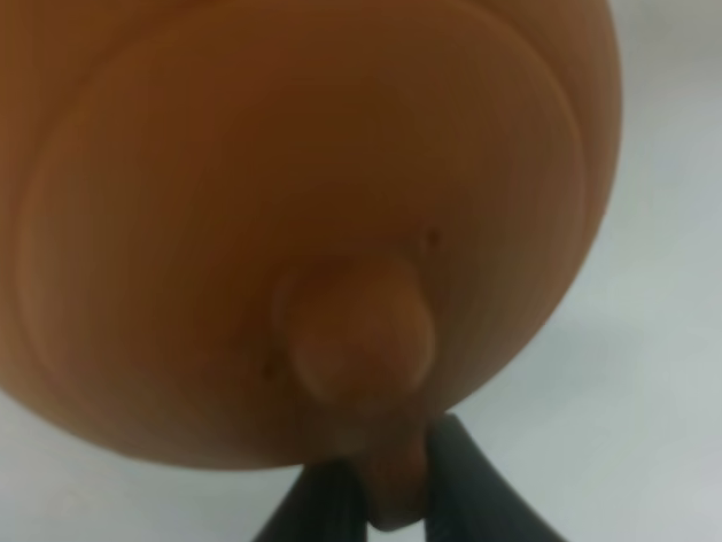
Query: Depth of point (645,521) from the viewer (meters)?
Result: Somewhere near 0.252m.
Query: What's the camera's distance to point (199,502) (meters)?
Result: Estimated at 0.177m.
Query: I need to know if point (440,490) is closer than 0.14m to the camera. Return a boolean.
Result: true
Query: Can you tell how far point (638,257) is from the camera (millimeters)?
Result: Close to 176mm.
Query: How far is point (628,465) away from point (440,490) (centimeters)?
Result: Straight line: 15.9cm.
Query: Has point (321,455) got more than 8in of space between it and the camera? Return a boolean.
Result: false
